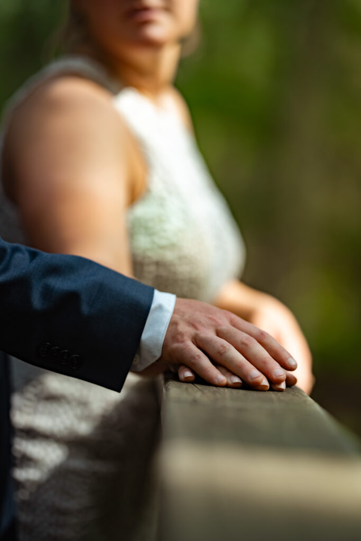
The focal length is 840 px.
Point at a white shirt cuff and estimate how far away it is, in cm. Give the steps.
Location: (154, 330)
Opposite edges: (140, 370), (167, 294)
Size in the image = sqrt((167 - 140)^2 + (370 - 294)^2) = 81 px
Physical size: about 8.5 cm
Depth = focal length * physical size / size in the image = 840 * 8.5 / 81 = 88.1 cm
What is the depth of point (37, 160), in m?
1.090
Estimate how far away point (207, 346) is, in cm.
85.4
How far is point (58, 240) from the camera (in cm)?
103.0
